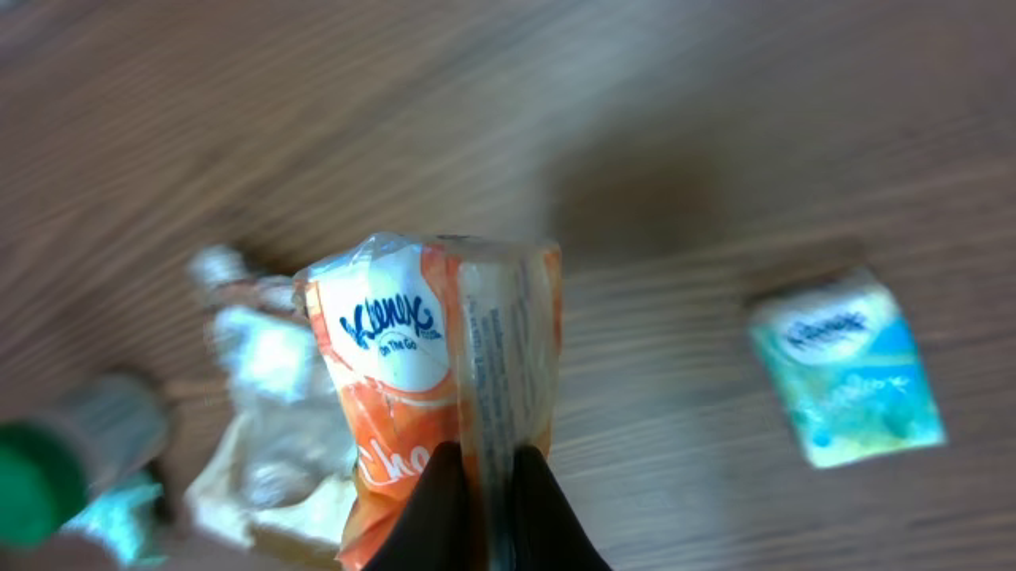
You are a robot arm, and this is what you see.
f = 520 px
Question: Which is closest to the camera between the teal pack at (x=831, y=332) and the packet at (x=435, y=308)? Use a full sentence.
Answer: Weighing the teal pack at (x=831, y=332) against the packet at (x=435, y=308) for camera distance, the nearer is the packet.

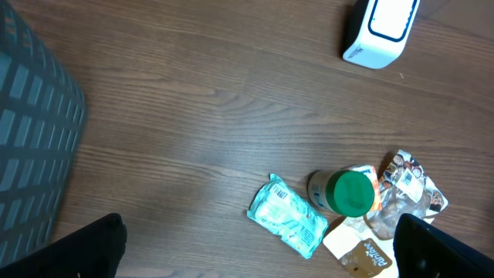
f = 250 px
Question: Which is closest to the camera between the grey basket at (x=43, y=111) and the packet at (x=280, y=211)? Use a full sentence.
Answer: Weighing the grey basket at (x=43, y=111) against the packet at (x=280, y=211) for camera distance, the nearer is the grey basket.

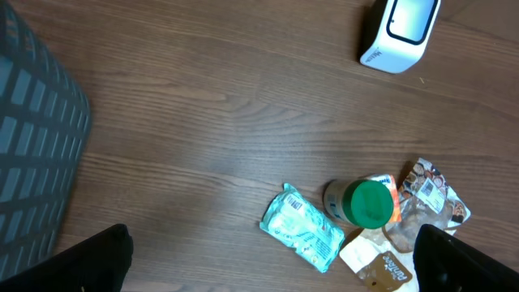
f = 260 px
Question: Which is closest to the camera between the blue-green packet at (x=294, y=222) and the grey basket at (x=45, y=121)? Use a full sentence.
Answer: Weighing the blue-green packet at (x=294, y=222) against the grey basket at (x=45, y=121) for camera distance, the nearer is the grey basket.

